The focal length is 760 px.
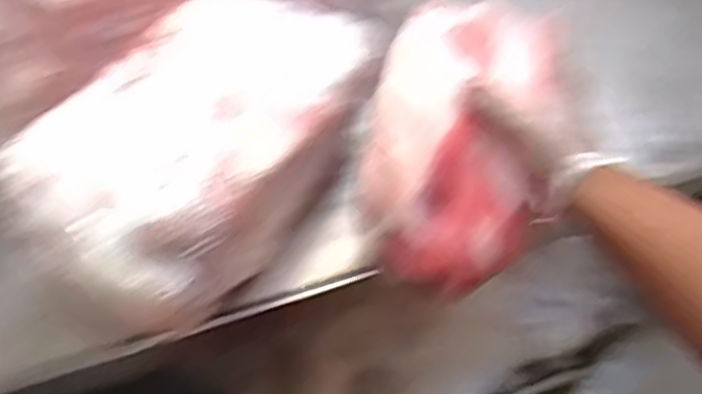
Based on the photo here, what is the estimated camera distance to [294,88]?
634 millimetres

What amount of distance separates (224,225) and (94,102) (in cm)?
14.5

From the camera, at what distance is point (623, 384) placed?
4.839 feet

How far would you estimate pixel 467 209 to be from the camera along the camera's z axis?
612 millimetres

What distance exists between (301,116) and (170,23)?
146mm

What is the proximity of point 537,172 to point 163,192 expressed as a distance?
29.2cm

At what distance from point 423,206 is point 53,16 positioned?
35.0cm

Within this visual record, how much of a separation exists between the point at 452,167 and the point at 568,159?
89 millimetres

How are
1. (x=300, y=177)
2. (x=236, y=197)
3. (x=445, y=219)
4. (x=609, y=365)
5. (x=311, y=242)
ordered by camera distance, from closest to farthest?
(x=236, y=197) → (x=445, y=219) → (x=300, y=177) → (x=311, y=242) → (x=609, y=365)

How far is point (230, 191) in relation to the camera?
552mm

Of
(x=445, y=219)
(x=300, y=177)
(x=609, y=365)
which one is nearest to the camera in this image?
(x=445, y=219)

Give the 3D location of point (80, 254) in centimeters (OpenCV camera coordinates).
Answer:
(-18.4, 4.0, 51.3)

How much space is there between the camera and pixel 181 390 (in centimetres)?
93.6

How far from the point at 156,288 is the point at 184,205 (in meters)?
0.063

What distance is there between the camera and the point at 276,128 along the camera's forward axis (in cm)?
59.6

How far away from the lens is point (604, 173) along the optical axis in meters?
0.573

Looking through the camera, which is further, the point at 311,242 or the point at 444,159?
the point at 311,242

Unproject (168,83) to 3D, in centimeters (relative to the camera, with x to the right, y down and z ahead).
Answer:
(-14.4, -8.8, 60.3)

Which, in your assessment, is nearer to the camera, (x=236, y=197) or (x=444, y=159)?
(x=236, y=197)

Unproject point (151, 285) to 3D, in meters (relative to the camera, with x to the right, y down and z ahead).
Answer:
(-0.138, 0.062, 0.521)

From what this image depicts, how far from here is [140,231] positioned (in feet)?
1.734

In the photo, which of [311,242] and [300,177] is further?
[311,242]

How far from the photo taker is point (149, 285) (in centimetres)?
52.2
